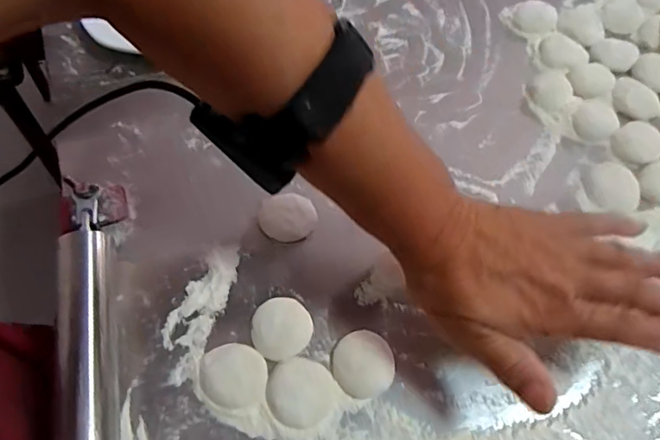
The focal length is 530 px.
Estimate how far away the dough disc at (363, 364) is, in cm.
33.7
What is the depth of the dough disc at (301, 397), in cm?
32.8
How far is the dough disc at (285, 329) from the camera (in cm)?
34.5
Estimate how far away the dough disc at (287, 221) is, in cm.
38.4
